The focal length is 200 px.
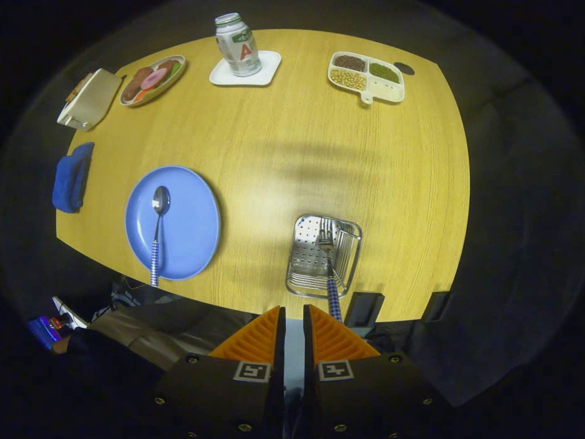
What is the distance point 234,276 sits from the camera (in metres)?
0.325

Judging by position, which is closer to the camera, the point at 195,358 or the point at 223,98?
the point at 195,358

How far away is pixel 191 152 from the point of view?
12.73 inches

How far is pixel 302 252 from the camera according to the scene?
30.9 cm

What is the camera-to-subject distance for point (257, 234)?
0.324 m

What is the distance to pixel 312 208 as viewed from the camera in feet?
1.057

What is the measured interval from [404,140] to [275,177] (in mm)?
253

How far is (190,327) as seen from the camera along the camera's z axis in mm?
426

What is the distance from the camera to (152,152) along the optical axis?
1.067ft

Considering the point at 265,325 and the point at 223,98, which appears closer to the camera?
the point at 265,325

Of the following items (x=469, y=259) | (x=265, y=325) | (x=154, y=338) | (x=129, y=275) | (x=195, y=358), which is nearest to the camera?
(x=195, y=358)

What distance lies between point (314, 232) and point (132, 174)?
39.5 centimetres

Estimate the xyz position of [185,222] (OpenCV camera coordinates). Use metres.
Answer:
(-0.182, 0.005, 0.318)

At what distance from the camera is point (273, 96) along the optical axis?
319 millimetres

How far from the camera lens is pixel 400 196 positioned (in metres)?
0.318

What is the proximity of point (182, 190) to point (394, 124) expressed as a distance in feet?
1.342

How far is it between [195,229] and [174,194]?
0.083 meters

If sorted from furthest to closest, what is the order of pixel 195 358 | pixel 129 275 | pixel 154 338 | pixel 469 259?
pixel 129 275 > pixel 469 259 > pixel 154 338 > pixel 195 358

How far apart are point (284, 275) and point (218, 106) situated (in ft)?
1.249

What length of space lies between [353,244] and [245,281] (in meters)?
0.192

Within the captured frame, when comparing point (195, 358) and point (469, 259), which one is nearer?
point (195, 358)

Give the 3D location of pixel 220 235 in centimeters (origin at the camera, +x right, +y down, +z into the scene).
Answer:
(-11.8, 2.9, 32.3)

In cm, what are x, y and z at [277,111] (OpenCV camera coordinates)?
(-2.7, -22.4, 32.0)
